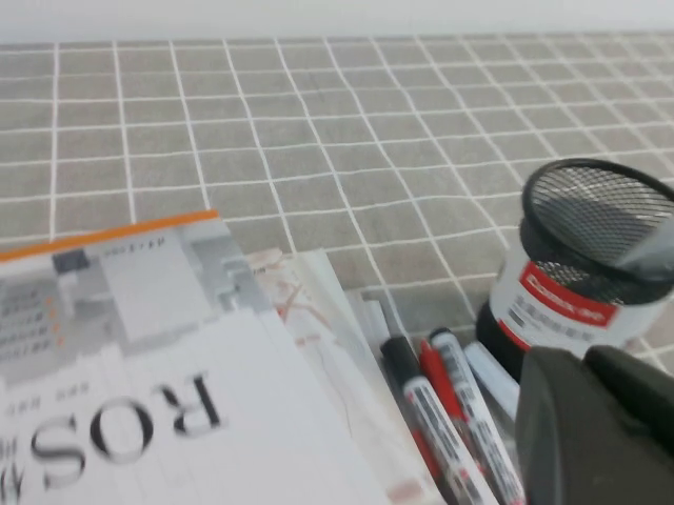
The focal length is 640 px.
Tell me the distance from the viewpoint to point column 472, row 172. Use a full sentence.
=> In camera coordinates, point column 472, row 172 has a depth of 50 centimetres.
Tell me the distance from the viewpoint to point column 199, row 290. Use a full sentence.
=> In camera coordinates, point column 199, row 290 has a depth of 31 centimetres.
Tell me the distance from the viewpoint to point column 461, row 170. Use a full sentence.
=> In camera coordinates, point column 461, row 170 has a depth of 50 centimetres.
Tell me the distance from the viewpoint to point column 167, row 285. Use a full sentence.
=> In camera coordinates, point column 167, row 285 has a depth of 31 centimetres.
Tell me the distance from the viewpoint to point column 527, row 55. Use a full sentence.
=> In camera coordinates, point column 527, row 55 has a depth of 65 centimetres.
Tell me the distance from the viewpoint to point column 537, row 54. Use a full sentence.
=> In camera coordinates, point column 537, row 54 has a depth of 66 centimetres.
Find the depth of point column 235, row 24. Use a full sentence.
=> The image puts point column 235, row 24 at a depth of 61 centimetres.
